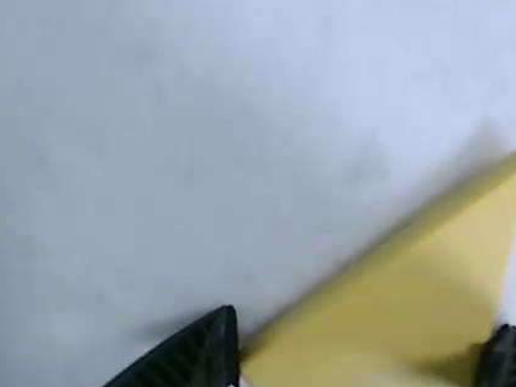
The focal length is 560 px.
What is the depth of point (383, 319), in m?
0.113
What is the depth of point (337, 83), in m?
0.100
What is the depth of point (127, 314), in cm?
11.7
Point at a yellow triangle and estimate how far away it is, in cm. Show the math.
Position in the image: (364, 369)
Opposite edges: (294, 308), (475, 354)
Apparent span = sqrt((475 - 294)^2 + (354 - 308)^2) = 187 px
Real span: about 3.9 cm
Depth = focal length * real span / apparent span = 560 * 3.9 / 187 = 11.7 cm
